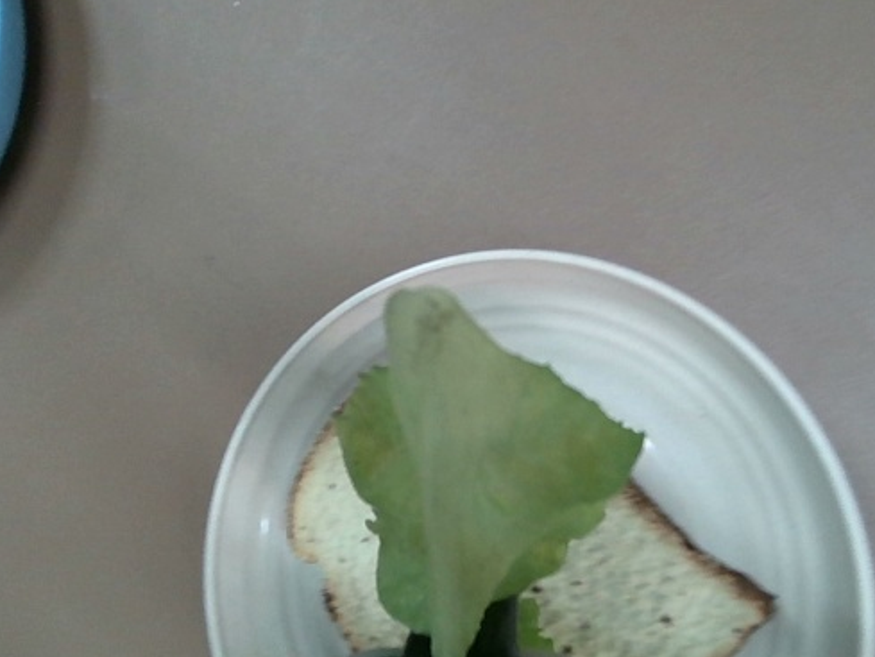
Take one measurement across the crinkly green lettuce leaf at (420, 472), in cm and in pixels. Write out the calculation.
Actual size ≈ 5.4 cm
Edge pixels: (342, 414), (551, 570)
Apparent size = √((551 − 342)² + (570 − 414)²) = 261 px
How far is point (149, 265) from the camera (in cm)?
26.8
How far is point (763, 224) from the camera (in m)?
0.210
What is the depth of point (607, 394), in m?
0.211
